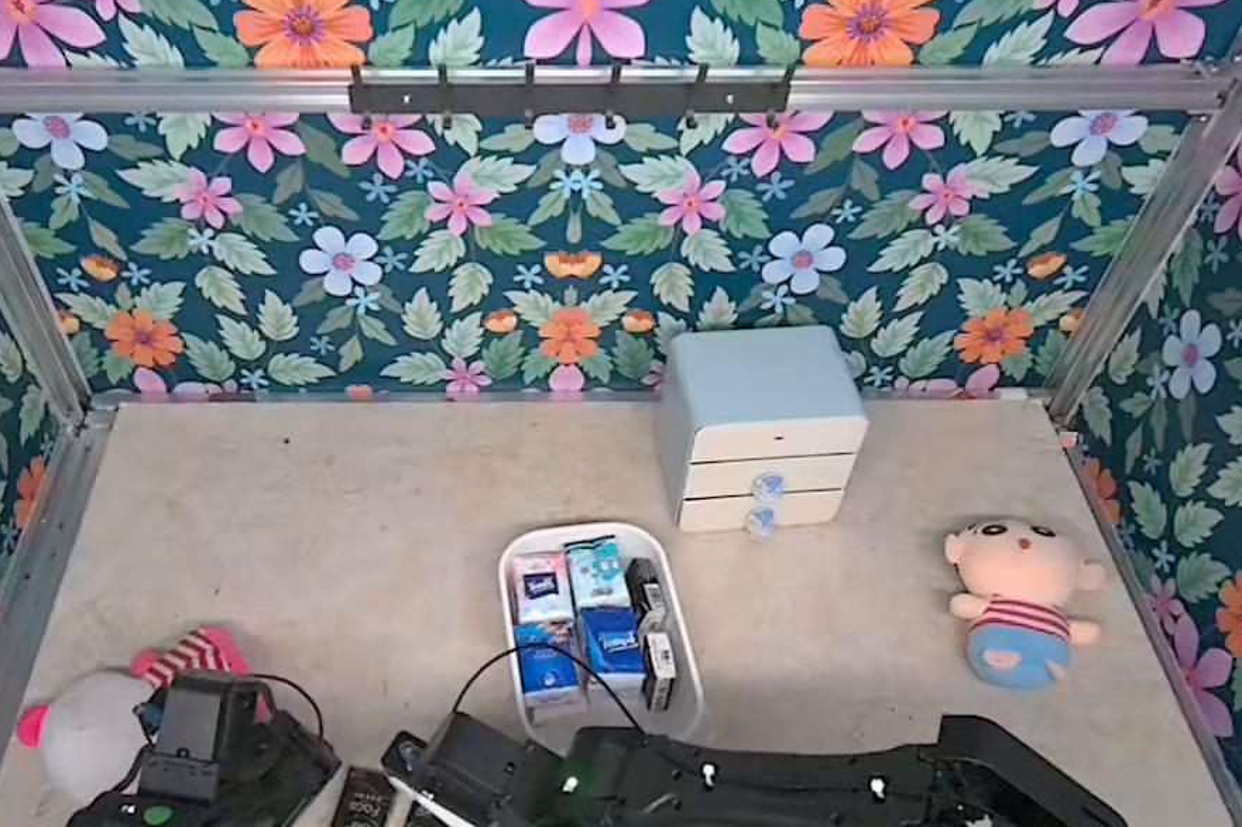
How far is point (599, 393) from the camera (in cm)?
126.0
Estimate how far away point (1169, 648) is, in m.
1.071
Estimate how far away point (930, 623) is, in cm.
103.2
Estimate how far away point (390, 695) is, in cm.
98.5
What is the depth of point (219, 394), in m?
1.258
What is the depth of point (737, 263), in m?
1.125
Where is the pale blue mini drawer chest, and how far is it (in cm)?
(761, 433), 99.4 cm
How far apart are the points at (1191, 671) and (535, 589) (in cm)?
67.2
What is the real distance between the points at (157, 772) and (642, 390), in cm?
77.8
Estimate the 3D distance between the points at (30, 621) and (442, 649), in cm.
43.1
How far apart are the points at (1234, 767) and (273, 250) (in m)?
1.082
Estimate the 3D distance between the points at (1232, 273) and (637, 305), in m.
0.574
